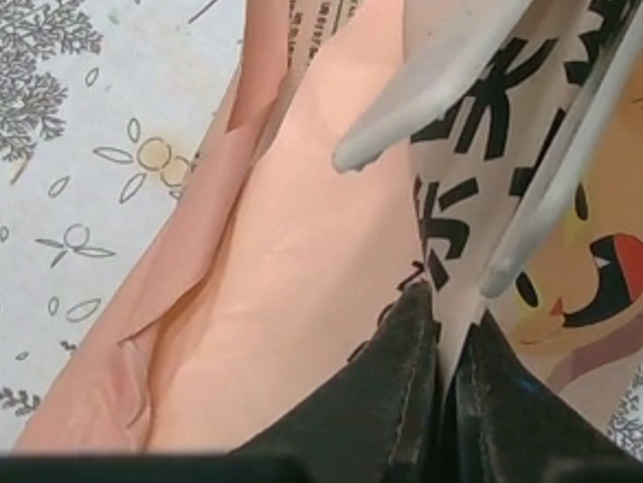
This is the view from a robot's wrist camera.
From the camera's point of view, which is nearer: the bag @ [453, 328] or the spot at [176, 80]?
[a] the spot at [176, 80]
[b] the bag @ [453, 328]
b
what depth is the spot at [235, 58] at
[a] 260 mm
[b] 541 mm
a
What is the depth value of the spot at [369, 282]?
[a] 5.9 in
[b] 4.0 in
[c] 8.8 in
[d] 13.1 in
a
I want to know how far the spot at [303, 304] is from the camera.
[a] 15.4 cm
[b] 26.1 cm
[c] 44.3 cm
a
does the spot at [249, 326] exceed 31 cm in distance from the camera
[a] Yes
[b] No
b
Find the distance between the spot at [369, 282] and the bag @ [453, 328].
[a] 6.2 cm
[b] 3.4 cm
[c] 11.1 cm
b
